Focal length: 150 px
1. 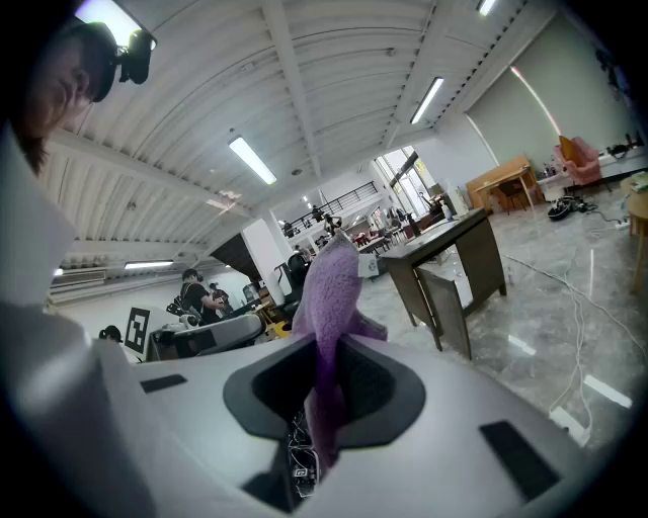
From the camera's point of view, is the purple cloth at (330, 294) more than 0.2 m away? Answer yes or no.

no

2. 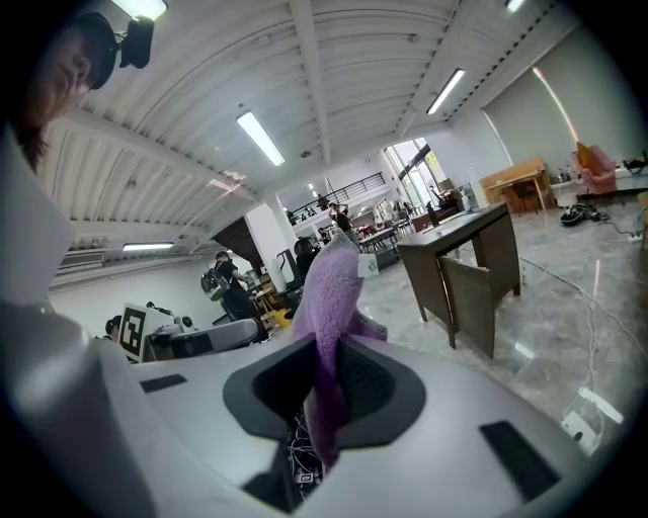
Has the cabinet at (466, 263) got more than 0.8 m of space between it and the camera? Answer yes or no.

no

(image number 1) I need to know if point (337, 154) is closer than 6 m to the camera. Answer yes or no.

yes

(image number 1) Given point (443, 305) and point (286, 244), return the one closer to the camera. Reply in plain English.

Point (443, 305) and point (286, 244) differ in depth, and the closer of them is point (443, 305).

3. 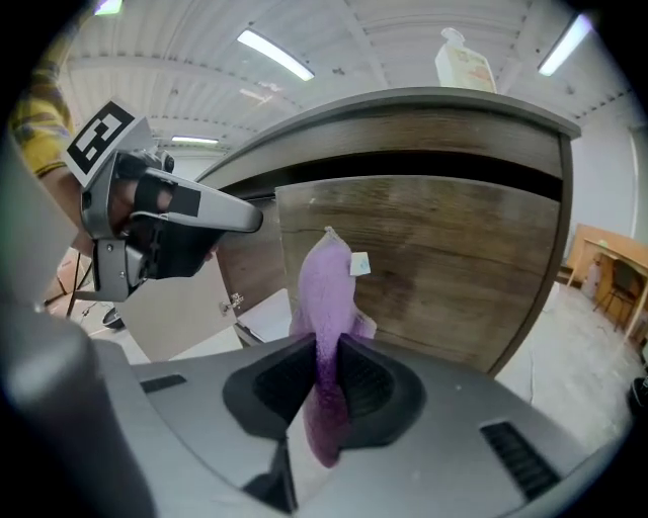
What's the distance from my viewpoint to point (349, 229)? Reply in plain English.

Relative to the camera, point (349, 229) sits at a depth of 0.18 m.

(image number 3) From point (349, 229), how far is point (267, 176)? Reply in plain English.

The distance of point (349, 229) from point (267, 176) is about 0.16 m.

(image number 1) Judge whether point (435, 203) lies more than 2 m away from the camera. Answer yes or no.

yes

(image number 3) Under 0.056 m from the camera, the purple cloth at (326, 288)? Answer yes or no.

no

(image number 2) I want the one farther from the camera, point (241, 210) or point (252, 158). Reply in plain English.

Between point (241, 210) and point (252, 158), the greater distance from the camera belongs to point (241, 210).

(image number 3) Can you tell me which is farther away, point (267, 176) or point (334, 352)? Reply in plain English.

Comparing point (334, 352) and point (267, 176), the more distant object is point (267, 176).

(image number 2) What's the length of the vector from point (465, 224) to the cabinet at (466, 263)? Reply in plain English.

The distance of point (465, 224) from the cabinet at (466, 263) is about 0.37 m.

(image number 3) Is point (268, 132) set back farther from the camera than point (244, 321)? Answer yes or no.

no

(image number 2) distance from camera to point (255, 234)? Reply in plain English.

Measured from the camera, point (255, 234) is 3.74 m away.

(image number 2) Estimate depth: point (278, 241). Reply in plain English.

From the look of it, point (278, 241) is 4.07 m from the camera.

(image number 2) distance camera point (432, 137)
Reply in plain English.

From where the picture was taken, point (432, 137) is about 3.65 m away.

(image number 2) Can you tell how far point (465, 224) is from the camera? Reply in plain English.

The camera is separated from point (465, 224) by 0.70 m.

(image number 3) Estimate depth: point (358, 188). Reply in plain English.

The estimated depth of point (358, 188) from the camera is 0.16 m.

